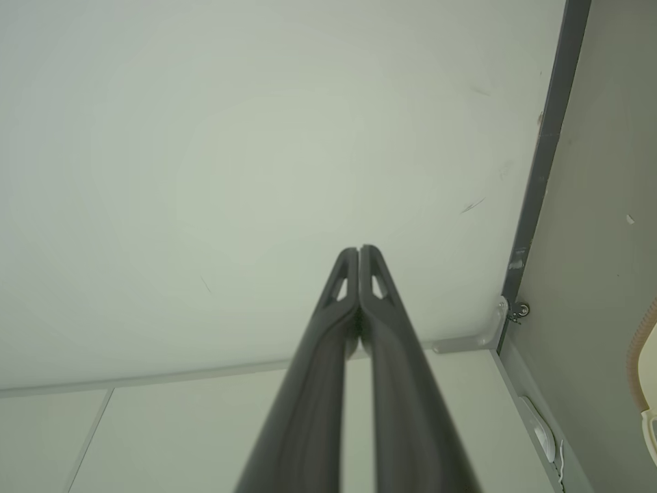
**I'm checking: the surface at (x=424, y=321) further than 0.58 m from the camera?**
yep

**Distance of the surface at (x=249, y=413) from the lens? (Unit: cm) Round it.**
89 cm

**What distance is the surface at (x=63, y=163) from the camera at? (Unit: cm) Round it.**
63 cm

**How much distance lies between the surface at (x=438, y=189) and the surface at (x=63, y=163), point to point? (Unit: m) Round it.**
0.73 m

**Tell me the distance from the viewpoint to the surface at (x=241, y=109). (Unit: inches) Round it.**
23 in

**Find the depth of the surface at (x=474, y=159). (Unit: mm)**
676 mm

